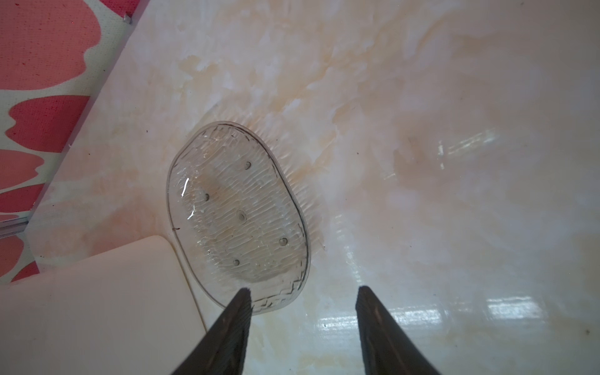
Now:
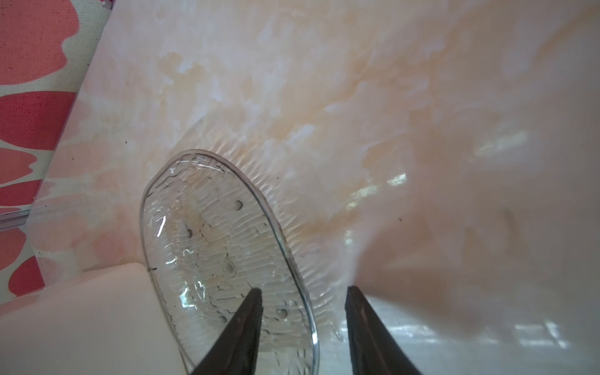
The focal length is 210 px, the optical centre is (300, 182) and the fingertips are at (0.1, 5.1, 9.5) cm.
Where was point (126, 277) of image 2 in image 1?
[145, 247]
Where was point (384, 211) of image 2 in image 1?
[348, 150]
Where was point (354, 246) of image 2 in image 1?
[331, 178]
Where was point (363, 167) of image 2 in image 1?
[333, 123]
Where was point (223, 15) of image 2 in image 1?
[233, 27]
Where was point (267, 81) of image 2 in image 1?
[267, 72]
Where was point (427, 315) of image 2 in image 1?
[377, 219]
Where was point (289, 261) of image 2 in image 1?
[293, 197]
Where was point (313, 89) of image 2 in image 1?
[298, 75]
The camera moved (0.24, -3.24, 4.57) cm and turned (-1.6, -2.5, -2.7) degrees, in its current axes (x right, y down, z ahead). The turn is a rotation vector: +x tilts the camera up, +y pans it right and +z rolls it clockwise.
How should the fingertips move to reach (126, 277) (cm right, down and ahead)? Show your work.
In image 1: (145, 247)
Lens distortion: small
Without the rotation = (145, 247) rotated by (1.6, 2.5, 2.7) degrees = (157, 232)
Disparity in y = 232 - 277 = -45 px
Pixels from centre = 232 - 182 = 50 px
Depth = (focal length · move down - pixels from centre · move ahead) / disparity = (210 · (-3.24) - 50 · 4.57) / (-45) = (-680.4 - 228.5) / (-45) = -908.9 / (-45) = 20.2 cm
Right of the camera ≈ -16.8 cm
Down from the camera ≈ 8.5 cm
Offset = (right, down, depth) - fingertips = (-16.8, 8.5, 20.2) - (0.1, 5.1, 9.5) = (-16.9, 3.4, 10.7) cm
Between the fingers? no
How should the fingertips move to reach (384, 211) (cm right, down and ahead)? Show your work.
In image 1: (348, 150)
Lens distortion: small, but non-square pixels can throw off triangulation
Estimated depth ≈ 8.6 cm
Right of the camera = (x - centre x) · depth / focal length = (384 - 300) · 8.6 / 210 = 3.4 cm
Down from the camera = (y - centre y) · depth / focal length = (211 - 182) · 8.6 / 210 = 1.2 cm
Offset = (right, down, depth) - fingertips = (3.4, 1.2, 8.6) - (0.1, 5.1, 9.5) = (3.3, -3.9, -0.9) cm
Between the fingers? no
